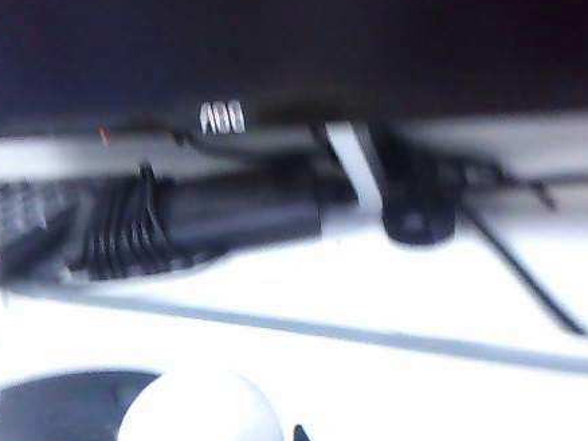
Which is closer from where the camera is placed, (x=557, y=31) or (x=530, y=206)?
(x=557, y=31)

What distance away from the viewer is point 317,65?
257mm

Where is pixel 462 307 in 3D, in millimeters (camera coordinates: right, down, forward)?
(74, 38, 274)

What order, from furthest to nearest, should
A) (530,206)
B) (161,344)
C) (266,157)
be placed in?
(266,157) > (530,206) > (161,344)

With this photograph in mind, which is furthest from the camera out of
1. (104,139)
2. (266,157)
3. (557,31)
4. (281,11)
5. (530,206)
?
(266,157)

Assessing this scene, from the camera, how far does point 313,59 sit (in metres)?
0.26

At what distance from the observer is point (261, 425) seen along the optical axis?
0.09 metres

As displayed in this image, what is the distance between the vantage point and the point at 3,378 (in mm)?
280

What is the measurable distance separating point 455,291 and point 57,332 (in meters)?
0.20

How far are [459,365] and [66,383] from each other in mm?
143

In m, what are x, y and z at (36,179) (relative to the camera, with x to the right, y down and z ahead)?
(-0.207, -0.033, 0.485)

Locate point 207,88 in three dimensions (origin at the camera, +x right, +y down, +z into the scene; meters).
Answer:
(-0.040, -0.062, 0.281)

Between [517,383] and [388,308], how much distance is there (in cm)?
6.9

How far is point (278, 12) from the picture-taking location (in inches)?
9.93

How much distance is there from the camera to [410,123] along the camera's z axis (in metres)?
0.26

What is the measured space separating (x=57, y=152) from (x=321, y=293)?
27.4 cm

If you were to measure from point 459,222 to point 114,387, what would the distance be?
0.689 feet

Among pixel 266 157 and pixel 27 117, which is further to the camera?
pixel 266 157

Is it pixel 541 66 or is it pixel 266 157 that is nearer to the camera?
pixel 541 66

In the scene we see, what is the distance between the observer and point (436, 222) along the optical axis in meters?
0.33

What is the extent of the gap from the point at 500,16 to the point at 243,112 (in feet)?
0.38

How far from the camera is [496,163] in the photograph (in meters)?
0.35

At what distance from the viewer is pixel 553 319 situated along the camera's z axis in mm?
254
